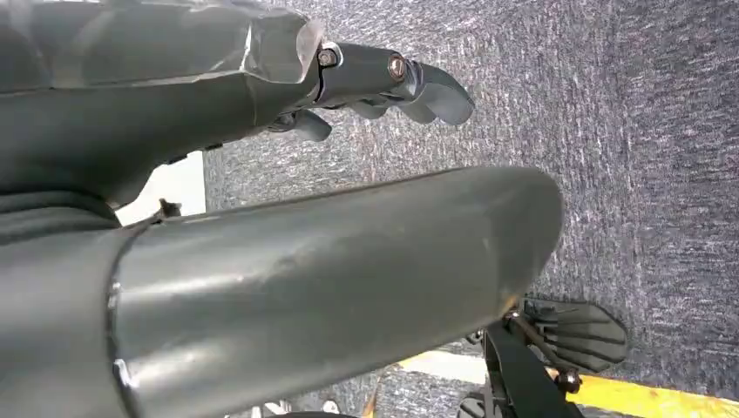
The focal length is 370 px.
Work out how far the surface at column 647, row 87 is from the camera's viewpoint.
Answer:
0.482 m
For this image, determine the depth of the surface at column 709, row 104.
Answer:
0.447 m
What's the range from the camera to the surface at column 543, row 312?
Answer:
0.559 m
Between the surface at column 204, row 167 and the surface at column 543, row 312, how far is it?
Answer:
1.031 m
